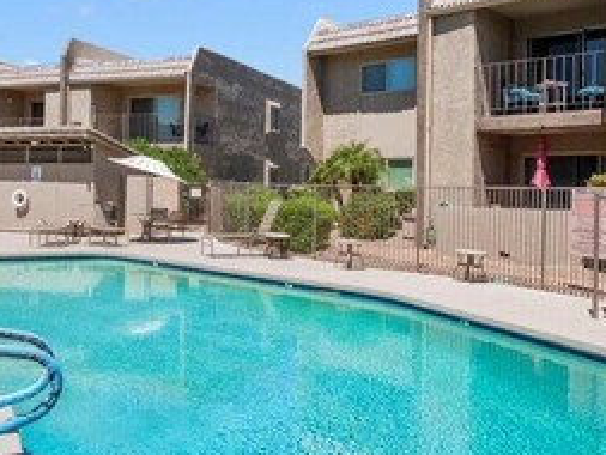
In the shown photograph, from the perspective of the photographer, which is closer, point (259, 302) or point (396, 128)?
point (259, 302)

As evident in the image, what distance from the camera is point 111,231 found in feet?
79.1

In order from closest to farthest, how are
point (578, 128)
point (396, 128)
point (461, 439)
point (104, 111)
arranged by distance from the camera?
point (461, 439)
point (578, 128)
point (396, 128)
point (104, 111)

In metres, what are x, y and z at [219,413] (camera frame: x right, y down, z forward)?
(-0.86, 1.87, 7.94)

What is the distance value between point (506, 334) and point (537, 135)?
12095 mm

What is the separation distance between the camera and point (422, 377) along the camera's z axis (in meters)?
9.66

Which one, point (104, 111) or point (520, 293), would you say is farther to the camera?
point (104, 111)

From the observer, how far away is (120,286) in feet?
55.2

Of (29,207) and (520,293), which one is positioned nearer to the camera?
(520,293)

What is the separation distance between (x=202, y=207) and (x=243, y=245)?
6887mm

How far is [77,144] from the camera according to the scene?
86.6 feet

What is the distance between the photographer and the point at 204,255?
20682 mm

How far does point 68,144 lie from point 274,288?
529 inches

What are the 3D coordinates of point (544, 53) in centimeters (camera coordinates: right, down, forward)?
(680, -493, 2240)

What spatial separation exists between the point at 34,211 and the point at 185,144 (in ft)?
20.6

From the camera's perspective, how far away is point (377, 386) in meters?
9.18

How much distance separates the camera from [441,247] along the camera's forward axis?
66.2 feet

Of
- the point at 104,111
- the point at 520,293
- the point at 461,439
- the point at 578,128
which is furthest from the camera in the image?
the point at 104,111

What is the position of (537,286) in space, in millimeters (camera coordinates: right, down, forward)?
(4480, 1118, 15344)

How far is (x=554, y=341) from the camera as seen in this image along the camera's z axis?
10222mm

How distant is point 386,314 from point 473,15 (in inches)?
442

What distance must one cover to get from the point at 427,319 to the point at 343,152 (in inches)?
483

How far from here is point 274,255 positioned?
20.3 meters
